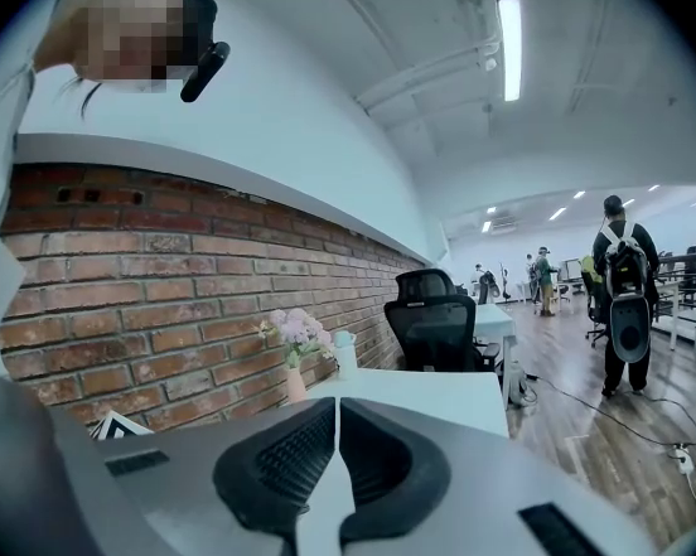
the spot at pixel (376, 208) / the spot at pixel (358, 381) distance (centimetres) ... 93.3
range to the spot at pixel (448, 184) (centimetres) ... 247.6
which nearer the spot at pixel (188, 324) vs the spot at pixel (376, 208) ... spot at pixel (188, 324)
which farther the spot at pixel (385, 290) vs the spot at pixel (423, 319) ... spot at pixel (385, 290)
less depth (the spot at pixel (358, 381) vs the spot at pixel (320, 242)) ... spot at pixel (358, 381)
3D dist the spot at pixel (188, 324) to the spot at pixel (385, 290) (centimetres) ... 115.4
